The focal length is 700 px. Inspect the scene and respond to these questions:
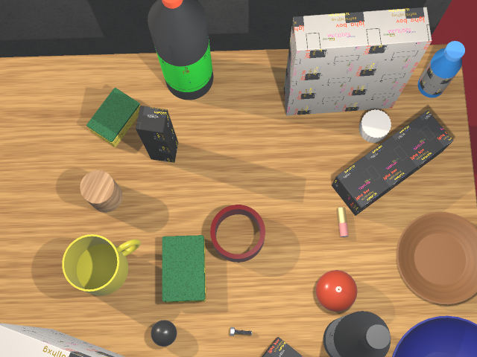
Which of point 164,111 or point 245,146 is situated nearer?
point 164,111

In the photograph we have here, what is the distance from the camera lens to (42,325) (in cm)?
118.4

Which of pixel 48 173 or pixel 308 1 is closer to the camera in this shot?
pixel 48 173

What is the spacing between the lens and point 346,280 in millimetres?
1137

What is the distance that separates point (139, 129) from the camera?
1.08 meters

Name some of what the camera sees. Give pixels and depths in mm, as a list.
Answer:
- sponge (114,117): 1231 mm
- plate (439,257): 1198 mm

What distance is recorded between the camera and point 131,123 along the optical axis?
125.6 centimetres

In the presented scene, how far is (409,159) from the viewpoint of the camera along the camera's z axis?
1.17m

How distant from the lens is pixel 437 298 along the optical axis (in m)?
1.17

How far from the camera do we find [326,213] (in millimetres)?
1223

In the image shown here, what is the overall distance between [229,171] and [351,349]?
0.41 m

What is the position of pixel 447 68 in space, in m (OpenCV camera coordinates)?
(0.342, -0.181, 1.153)

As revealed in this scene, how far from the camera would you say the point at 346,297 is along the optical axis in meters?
1.13

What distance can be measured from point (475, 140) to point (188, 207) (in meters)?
1.25

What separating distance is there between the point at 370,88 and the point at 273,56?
21.6 centimetres

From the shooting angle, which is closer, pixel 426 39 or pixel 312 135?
pixel 426 39

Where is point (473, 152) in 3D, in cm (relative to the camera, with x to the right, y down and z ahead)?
(71.8, -7.9, 215.2)

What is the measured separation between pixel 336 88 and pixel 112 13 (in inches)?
19.83
